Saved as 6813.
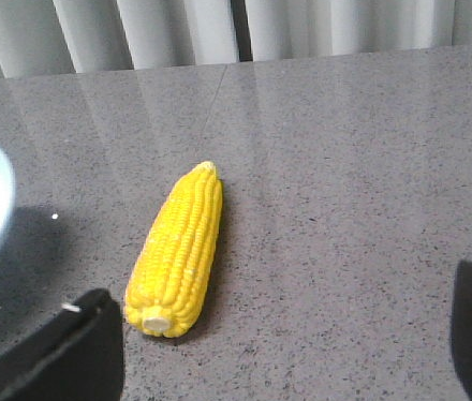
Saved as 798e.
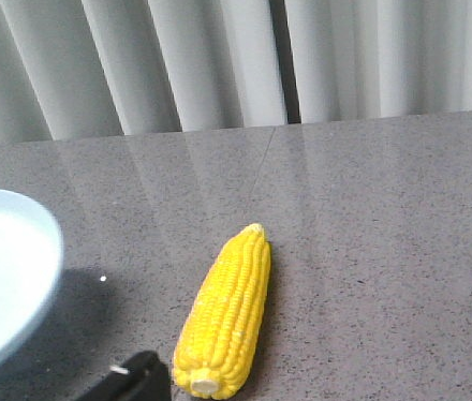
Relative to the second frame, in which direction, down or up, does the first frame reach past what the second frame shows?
down
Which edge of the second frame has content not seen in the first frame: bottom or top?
top
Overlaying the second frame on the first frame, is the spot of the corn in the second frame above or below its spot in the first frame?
below
